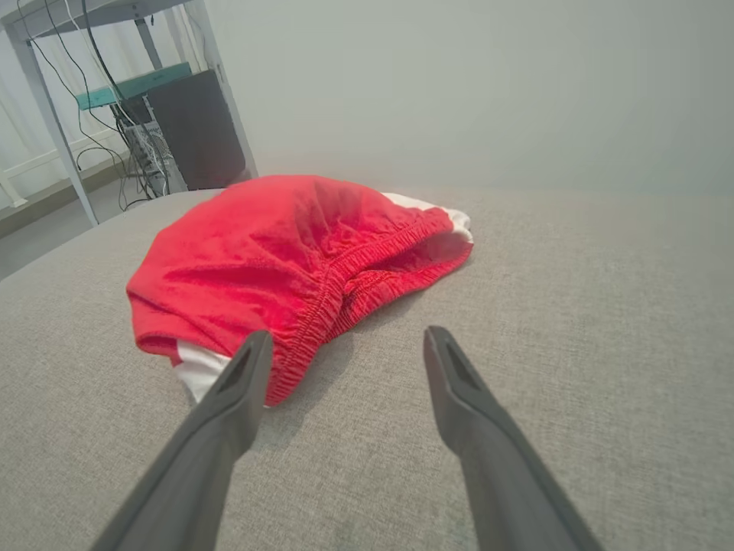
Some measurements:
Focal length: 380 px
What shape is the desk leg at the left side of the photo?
Long, thin and straight
I need to know: is pixel (637, 52) over 200mm from the camera? Format: JSON
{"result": true}
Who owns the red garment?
I can't tell from the photo who owns it.
Identify the one closer to the camera: the garment located at (283, 261) or pixel (610, 505). Format: JSON
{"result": "pixel (610, 505)"}
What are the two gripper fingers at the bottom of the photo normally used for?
They are used for grasping and holding objects.
dist pixel (329, 480) to pixel (327, 398)? Use millimeters. Format: JSON
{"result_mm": 42}
The garment located at (283, 261) and pixel (637, 52): distance? Use millimeters. Format: JSON
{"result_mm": 591}
